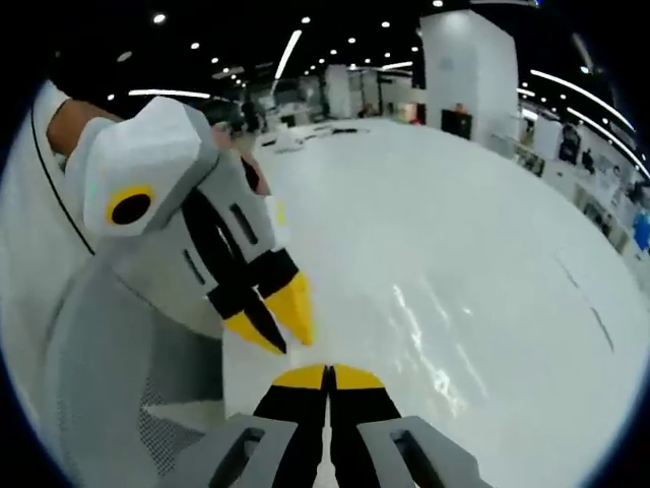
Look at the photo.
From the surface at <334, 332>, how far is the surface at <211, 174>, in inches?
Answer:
Straight line: 7.3 inches.
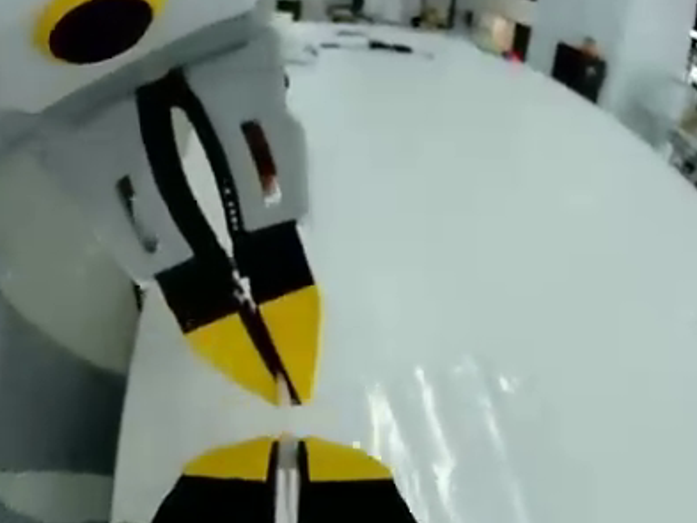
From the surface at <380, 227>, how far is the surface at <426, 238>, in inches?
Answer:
Straight line: 1.7 inches.
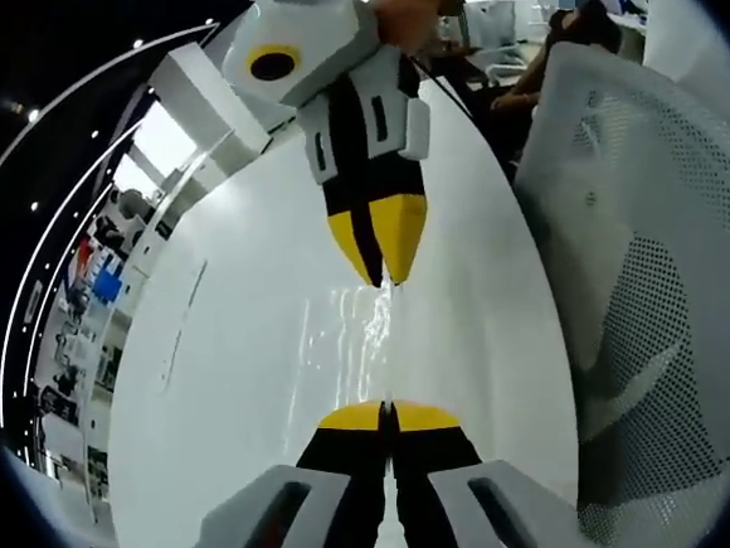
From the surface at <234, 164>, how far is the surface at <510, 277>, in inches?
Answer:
Straight line: 168.7 inches.
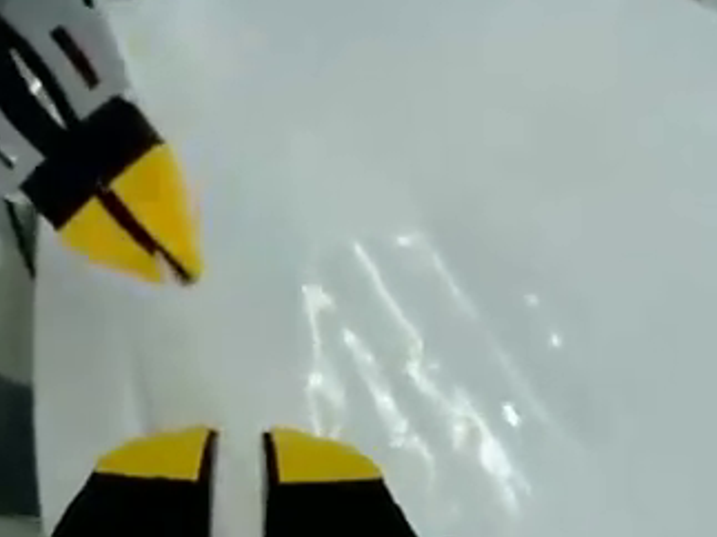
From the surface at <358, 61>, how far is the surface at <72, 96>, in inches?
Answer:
Straight line: 14.3 inches.
